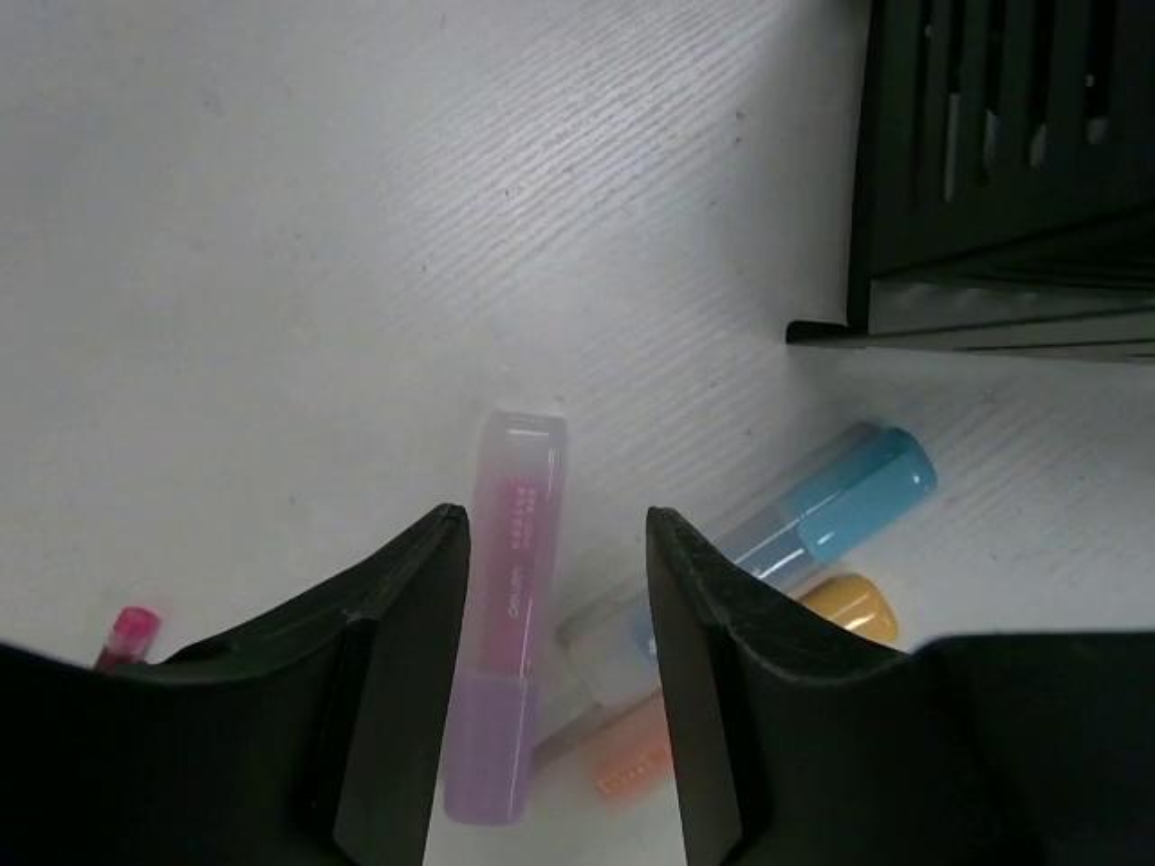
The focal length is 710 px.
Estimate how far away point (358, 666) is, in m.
0.078
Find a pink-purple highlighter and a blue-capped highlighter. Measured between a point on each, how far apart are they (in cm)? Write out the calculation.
Pink-purple highlighter: at (491, 729), depth ≈ 20.2 cm
Blue-capped highlighter: at (885, 477), depth ≈ 19.4 cm
Offset across the image ≈ 13.2 cm
Depth offset = 20.2 − 19.4 = 0.8 cm
Straight-line distance = √(offset across the image² + depth offset²) = √(13.2² + 0.8²) = 13.2 cm
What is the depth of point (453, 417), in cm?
20.0
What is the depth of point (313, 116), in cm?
18.9
